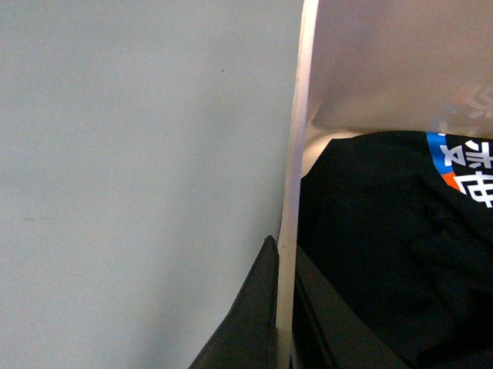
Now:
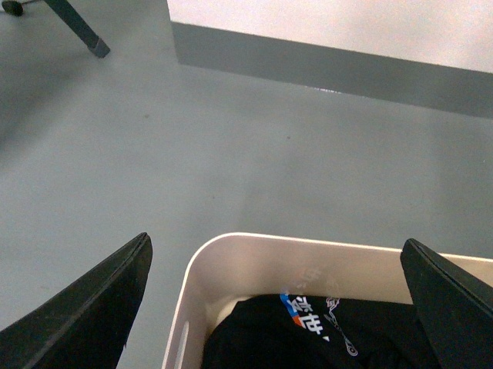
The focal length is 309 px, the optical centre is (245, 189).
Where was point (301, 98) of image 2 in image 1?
out of view
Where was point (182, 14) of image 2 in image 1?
out of view
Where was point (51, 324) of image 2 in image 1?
on the gripper
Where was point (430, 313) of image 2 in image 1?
on the gripper
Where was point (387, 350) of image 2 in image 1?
out of view
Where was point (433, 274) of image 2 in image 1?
on the gripper
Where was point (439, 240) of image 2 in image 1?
out of view
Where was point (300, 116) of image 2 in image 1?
out of view
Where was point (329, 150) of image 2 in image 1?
out of view
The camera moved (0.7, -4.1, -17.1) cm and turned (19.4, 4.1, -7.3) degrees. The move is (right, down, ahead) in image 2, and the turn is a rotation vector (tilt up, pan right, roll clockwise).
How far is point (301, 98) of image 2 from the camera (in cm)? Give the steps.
In image 1: out of view, so can't triangulate
Depth ≈ 82.6 cm
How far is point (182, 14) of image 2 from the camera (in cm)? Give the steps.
In image 1: out of view, so can't triangulate
Depth ≈ 77.3 cm
